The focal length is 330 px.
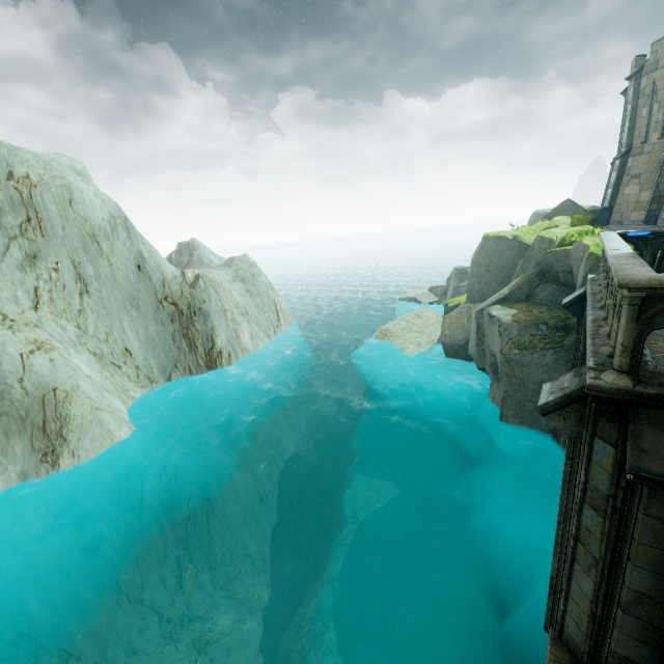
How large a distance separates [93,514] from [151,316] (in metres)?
10.9

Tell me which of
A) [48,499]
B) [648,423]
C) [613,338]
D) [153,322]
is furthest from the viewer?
[153,322]

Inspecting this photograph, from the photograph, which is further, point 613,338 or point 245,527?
point 245,527

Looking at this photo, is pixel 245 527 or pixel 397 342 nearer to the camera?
pixel 245 527

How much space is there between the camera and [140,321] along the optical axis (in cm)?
1959

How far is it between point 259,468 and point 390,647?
12.1 m

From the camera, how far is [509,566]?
10.6m

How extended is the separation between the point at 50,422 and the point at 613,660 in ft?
56.9

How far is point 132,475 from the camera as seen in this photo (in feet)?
47.4

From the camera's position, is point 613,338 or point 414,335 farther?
point 414,335

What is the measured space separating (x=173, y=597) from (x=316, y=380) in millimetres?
18627

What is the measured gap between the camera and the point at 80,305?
17453 mm

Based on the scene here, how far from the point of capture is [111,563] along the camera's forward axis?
1257cm

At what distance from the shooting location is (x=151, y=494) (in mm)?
14781

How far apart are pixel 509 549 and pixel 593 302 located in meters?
8.28

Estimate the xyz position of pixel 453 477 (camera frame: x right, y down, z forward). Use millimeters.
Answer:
(5760, 6888, 15688)

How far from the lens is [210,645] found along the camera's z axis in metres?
13.2

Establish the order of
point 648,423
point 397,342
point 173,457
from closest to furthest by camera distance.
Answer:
1. point 648,423
2. point 173,457
3. point 397,342

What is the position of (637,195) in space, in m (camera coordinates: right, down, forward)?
(21.54, -9.62, 23.41)

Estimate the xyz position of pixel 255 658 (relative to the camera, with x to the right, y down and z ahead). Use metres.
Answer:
(-2.93, 12.55, 12.77)

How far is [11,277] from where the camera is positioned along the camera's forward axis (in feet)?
51.4

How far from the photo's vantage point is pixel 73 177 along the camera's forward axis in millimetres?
18641

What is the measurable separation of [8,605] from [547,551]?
15967mm
